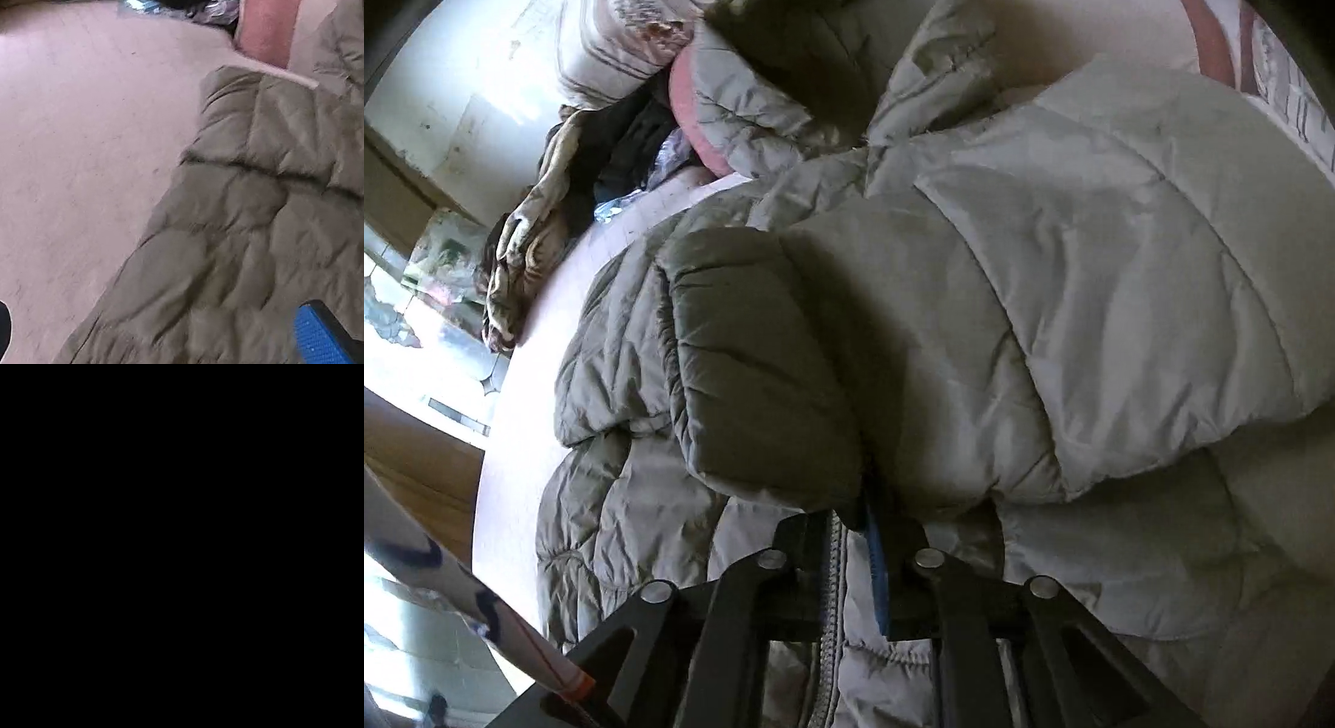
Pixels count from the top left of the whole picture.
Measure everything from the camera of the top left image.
Distance from camera to the surface at [246, 46] minus distance to the olive quilted hooded jacket at [272, 278]: what is it? Round it.
42cm
Distance from camera to the surface at [232, 74] minus distance to the surface at [139, 295]: what is it? Round it.
20cm
Distance from camera to the surface at [220, 63] minus distance to the surface at [109, 311]: what is it? Round it.
37cm
Give me the range from the camera to the surface at [91, 338]. Round it.
22cm
